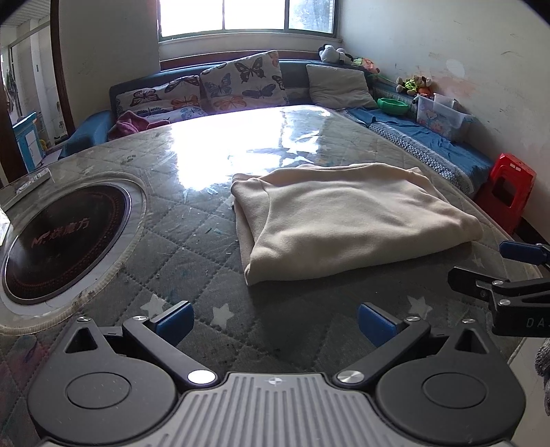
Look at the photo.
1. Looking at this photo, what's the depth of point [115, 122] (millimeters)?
1355 millimeters
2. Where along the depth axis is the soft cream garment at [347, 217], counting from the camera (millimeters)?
240 millimeters
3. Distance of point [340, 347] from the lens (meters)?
0.169 meters
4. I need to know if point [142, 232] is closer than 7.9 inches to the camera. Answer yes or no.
no
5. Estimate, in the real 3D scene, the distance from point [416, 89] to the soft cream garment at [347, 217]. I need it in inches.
87.9 inches
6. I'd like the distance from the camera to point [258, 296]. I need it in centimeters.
20.0 centimeters
